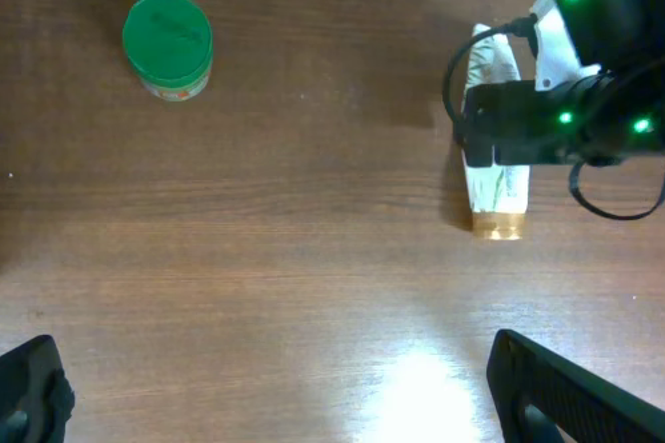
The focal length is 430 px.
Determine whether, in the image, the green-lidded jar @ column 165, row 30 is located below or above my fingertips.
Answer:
The green-lidded jar @ column 165, row 30 appears above the fingertips in the image.
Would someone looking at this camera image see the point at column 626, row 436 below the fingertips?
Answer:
Yes.
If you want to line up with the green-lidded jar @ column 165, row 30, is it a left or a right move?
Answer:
Hmm, left.
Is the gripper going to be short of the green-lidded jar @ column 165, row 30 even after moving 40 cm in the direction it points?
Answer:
No
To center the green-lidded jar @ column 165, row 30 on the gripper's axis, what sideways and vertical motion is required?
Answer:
It's 8.4 cm left and 4.7 cm up.
